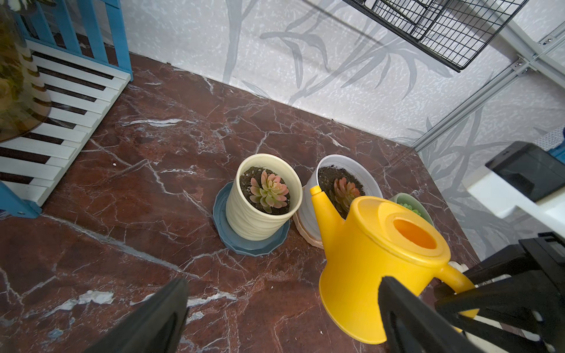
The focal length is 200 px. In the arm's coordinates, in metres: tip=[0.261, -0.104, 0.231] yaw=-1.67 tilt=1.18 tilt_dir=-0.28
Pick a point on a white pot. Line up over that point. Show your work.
White pot: at (256, 224)
Spot straight below the gripper: (210, 323)
Error right in the picture ≈ 0.030 m
Error up in the picture ≈ 0.102 m
Picture right, in the arm's axes = (cos(yaw), sin(yaw)) = (cos(-1.67), sin(-1.67)) = (-0.099, -0.995)
Picture up, in the arm's axes = (-sin(yaw), cos(yaw)) = (0.995, -0.099)
Move = error right * picture right + error up * picture up = 0.030 * (-0.099, -0.995) + 0.102 * (0.995, -0.099) = (0.099, -0.040) m
Goal = tip + move = (0.261, -0.104) + (0.099, -0.040) = (0.360, -0.144) m
Length of the move = sqrt(0.099^2 + (-0.040)^2) = 0.107 m
Lined up already (within 0.02 m)? 0.107 >= 0.02, so no
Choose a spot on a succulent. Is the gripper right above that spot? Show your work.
Succulent: at (269, 193)
Spot straight below the gripper: (210, 323)
Error right in the picture ≈ 0.041 m
Error up in the picture ≈ 0.144 m
Picture right, in the arm's axes = (cos(yaw), sin(yaw)) = (cos(-1.67), sin(-1.67)) = (-0.099, -0.995)
Picture up, in the arm's axes = (-sin(yaw), cos(yaw)) = (0.995, -0.099)
Move = error right * picture right + error up * picture up = 0.041 * (-0.099, -0.995) + 0.144 * (0.995, -0.099) = (0.139, -0.055) m
Goal = tip + move = (0.261, -0.104) + (0.139, -0.055) = (0.400, -0.159) m
Length of the move = sqrt(0.139^2 + (-0.055)^2) = 0.149 m
Lined up (within 0.02 m)? 0.149 >= 0.02, so no
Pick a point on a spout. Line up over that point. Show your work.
Spout: at (330, 221)
Spot straight below the gripper: (210, 323)
Error right in the picture ≈ 0.108 m
Error up in the picture ≈ 0.094 m
Picture right, in the arm's axes = (cos(yaw), sin(yaw)) = (cos(-1.67), sin(-1.67)) = (-0.099, -0.995)
Picture up, in the arm's axes = (-sin(yaw), cos(yaw)) = (0.995, -0.099)
Move = error right * picture right + error up * picture up = 0.108 * (-0.099, -0.995) + 0.094 * (0.995, -0.099) = (0.083, -0.117) m
Goal = tip + move = (0.261, -0.104) + (0.083, -0.117) = (0.344, -0.221) m
Length of the move = sqrt(0.083^2 + (-0.117)^2) = 0.143 m
Lined up already (within 0.02 m)? 0.143 >= 0.02, so no
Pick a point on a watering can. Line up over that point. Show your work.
Watering can: at (385, 241)
Spot straight below the gripper: (210, 323)
Error right in the picture ≈ 0.109 m
Error up in the picture ≈ 0.045 m
Picture right, in the arm's axes = (cos(yaw), sin(yaw)) = (cos(-1.67), sin(-1.67)) = (-0.099, -0.995)
Picture up, in the arm's axes = (-sin(yaw), cos(yaw)) = (0.995, -0.099)
Move = error right * picture right + error up * picture up = 0.109 * (-0.099, -0.995) + 0.045 * (0.995, -0.099) = (0.034, -0.113) m
Goal = tip + move = (0.261, -0.104) + (0.034, -0.113) = (0.295, -0.217) m
Length of the move = sqrt(0.034^2 + (-0.113)^2) = 0.118 m
Lined up already (within 0.02 m)? 0.118 >= 0.02, so no
